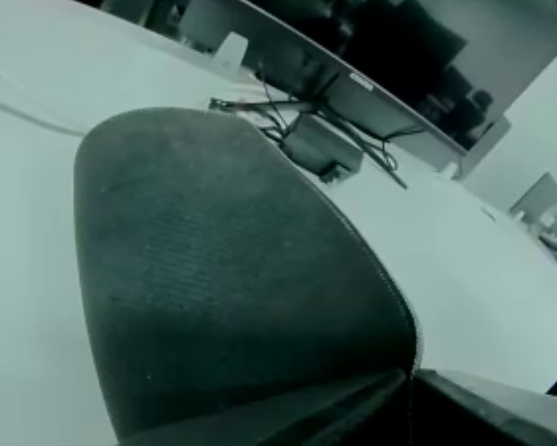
Query: The surface at (496, 76) from the surface at (407, 256), distance?
Result: roughly 393mm
Query: The surface at (524, 70) from the surface at (490, 145), distance?
Result: roughly 318mm
Query: The surface at (484, 181) from the surface at (357, 185), distance?
Result: roughly 1180mm
Query: Tell me how far into the scene the surface at (357, 185) sits, measured from the camera.
Result: roughly 395mm
Query: Range to the surface at (524, 70)?
Result: roughly 390mm
